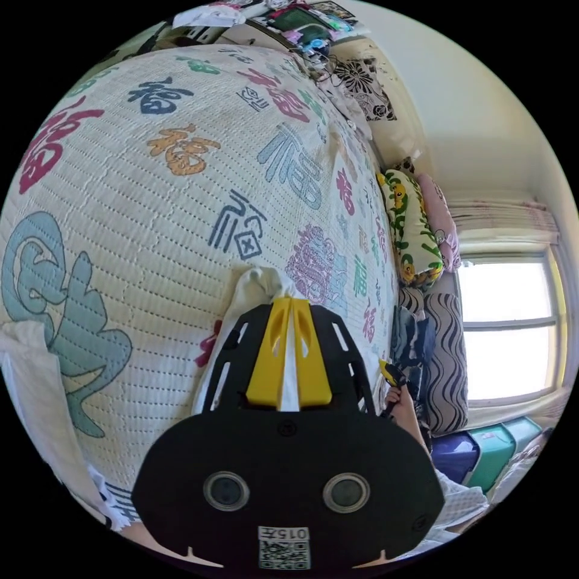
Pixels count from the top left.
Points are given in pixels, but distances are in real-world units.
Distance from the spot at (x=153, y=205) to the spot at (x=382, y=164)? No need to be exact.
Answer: 237 centimeters
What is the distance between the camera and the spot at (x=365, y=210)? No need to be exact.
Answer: 64 centimeters
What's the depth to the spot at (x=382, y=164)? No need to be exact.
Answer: 150 centimeters
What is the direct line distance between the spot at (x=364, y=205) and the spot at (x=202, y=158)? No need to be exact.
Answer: 68 centimeters
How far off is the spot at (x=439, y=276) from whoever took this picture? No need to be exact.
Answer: 130 centimeters
